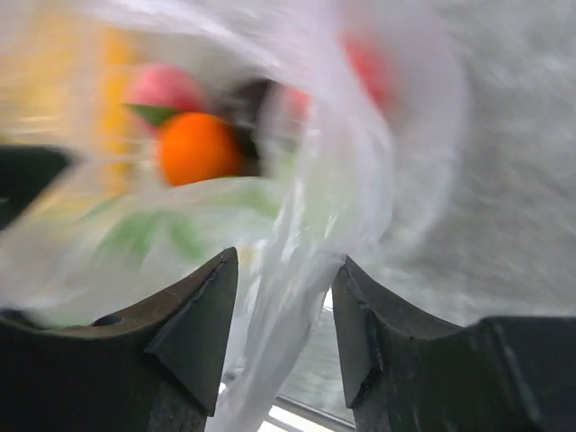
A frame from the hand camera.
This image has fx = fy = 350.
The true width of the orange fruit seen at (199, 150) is 6.5 cm.
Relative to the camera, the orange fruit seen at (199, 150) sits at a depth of 29.7 cm.
